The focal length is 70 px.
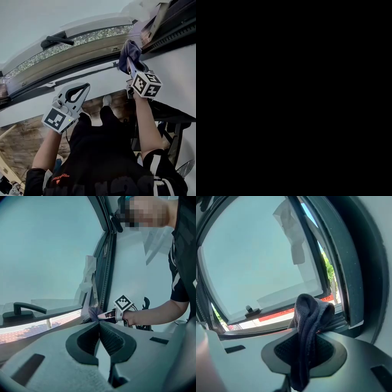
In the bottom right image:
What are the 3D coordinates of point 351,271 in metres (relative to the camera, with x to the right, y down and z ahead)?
(0.072, -0.031, 0.064)

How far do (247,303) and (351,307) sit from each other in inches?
18.16

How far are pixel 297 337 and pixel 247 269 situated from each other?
359mm

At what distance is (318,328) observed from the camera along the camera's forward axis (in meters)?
0.08

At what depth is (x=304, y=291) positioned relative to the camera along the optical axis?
0.957 feet

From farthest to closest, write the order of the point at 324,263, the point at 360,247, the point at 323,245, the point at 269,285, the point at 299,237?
the point at 269,285, the point at 324,263, the point at 299,237, the point at 323,245, the point at 360,247

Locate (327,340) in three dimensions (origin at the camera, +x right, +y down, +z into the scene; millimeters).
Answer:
(37, 53, 59)

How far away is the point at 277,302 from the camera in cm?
33.2

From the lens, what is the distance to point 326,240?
0.08m

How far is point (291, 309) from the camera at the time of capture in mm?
295

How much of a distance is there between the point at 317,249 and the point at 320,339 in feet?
0.77

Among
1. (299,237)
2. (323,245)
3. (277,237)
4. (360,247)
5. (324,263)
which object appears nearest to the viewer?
(360,247)

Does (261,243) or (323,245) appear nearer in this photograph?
(323,245)

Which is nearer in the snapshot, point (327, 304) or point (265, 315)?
point (327, 304)

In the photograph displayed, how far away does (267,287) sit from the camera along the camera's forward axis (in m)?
0.31

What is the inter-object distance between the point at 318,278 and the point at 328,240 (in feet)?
0.53

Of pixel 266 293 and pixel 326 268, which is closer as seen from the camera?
pixel 326 268

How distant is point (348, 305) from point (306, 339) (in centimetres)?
8.0

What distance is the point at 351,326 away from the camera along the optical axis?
8.1 centimetres

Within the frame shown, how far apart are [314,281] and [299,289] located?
75 mm

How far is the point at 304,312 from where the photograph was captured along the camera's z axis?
0.293ft

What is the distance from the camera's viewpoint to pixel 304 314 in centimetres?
8.7

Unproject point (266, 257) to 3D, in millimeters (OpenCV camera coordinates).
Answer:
(-120, -153, 261)
